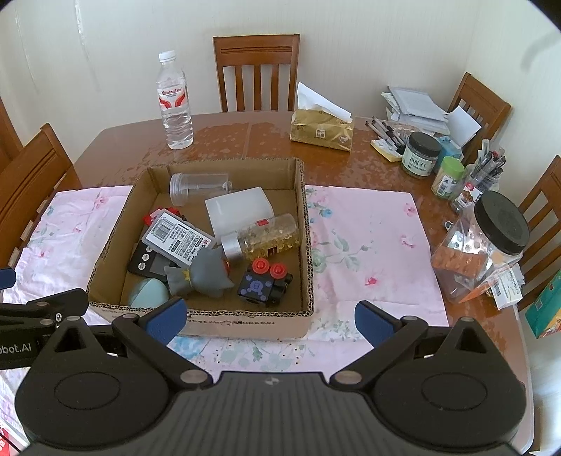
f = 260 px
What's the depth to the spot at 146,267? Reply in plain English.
It's about 12.5 inches away.
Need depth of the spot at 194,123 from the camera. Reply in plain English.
Around 23.7 inches.
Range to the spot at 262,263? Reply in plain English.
Estimated at 11.7 inches.
